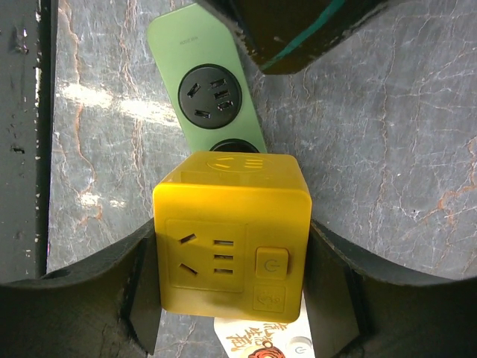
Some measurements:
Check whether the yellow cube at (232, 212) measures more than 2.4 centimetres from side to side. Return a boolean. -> True
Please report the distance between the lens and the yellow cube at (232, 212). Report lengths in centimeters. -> The depth of the yellow cube at (232, 212) is 10.5 centimetres.
